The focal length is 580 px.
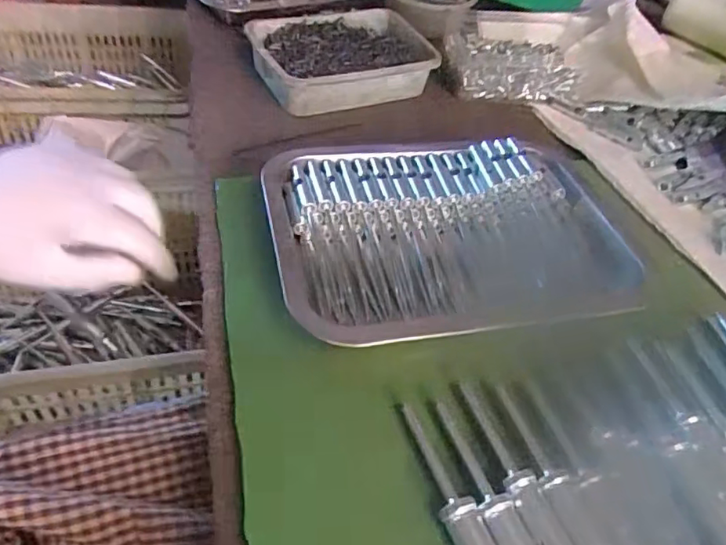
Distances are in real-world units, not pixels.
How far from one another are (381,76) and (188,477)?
389 mm

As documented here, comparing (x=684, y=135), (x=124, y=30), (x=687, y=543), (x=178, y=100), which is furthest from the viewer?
(x=124, y=30)

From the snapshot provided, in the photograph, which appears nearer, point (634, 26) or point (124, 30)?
point (634, 26)

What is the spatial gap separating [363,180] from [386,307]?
0.102m

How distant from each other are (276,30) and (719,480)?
0.525 metres

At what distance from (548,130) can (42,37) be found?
4.119 ft

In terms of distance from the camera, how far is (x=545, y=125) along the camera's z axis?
600mm

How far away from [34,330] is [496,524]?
0.912m

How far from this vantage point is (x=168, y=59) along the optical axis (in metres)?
1.368

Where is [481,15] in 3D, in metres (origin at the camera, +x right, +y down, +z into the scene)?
(0.139, -0.303, 0.662)

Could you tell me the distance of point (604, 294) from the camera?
40.0 cm

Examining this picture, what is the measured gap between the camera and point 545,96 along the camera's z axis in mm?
614

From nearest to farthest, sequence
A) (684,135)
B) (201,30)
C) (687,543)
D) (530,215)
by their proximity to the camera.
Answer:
(687,543) < (530,215) < (684,135) < (201,30)

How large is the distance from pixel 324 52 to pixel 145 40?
37.74 inches

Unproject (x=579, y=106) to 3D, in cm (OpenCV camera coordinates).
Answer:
(22.9, -17.8, 61.1)

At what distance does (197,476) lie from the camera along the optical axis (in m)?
0.420

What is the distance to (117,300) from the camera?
3.340 feet

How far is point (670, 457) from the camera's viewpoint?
0.328m

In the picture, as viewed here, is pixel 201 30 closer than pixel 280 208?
No

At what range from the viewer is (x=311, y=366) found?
0.362 metres

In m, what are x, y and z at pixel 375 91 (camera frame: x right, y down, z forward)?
(0.011, -0.181, 0.563)

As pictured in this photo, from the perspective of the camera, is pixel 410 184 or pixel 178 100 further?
pixel 178 100

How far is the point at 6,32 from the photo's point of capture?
48.66 inches
